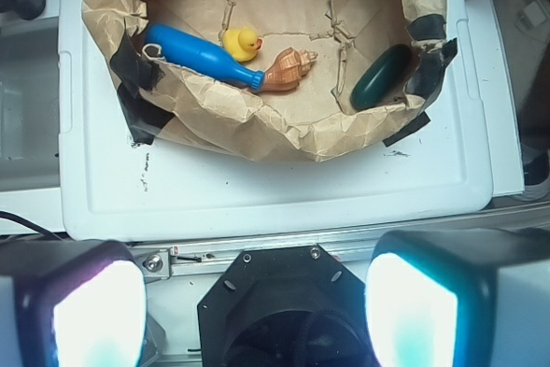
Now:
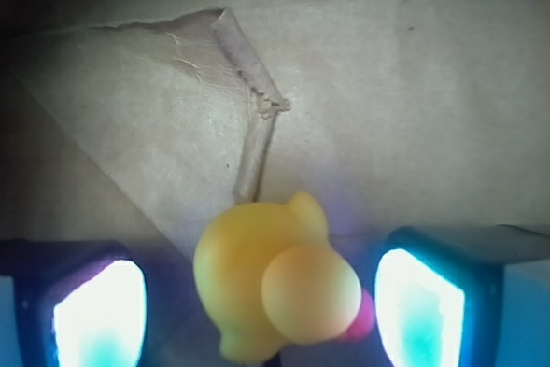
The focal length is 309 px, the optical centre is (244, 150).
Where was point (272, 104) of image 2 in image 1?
[232, 3]
